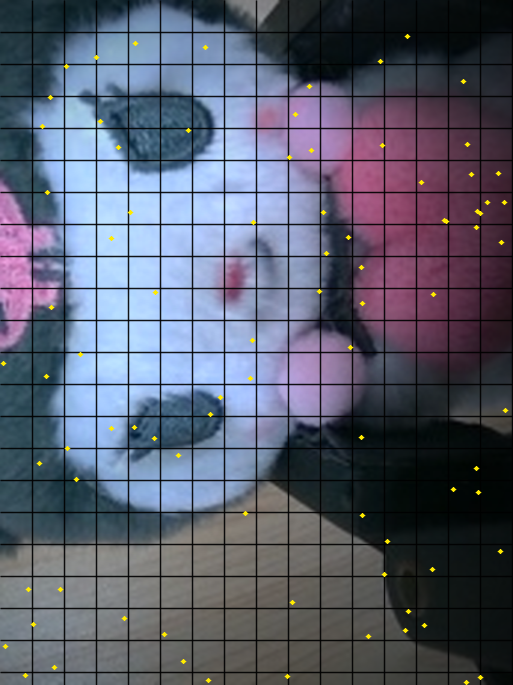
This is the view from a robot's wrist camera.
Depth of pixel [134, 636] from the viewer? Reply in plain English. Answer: I'd estimate 0.184 meters.
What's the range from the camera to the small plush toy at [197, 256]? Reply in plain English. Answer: Roughly 0.072 meters from the viewpoint.
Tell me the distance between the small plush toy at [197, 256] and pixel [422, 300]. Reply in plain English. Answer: About 0.026 meters.
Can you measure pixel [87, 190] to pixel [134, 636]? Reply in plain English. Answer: Approximately 0.152 meters.
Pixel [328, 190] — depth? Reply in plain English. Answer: I'd say 0.078 meters.
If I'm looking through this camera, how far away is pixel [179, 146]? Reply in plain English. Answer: It's roughly 0.071 meters from the lens.
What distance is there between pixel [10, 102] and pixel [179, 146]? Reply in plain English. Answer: They're about 0.018 meters apart.
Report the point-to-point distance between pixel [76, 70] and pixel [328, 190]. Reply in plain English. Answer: It comes to 0.032 meters.
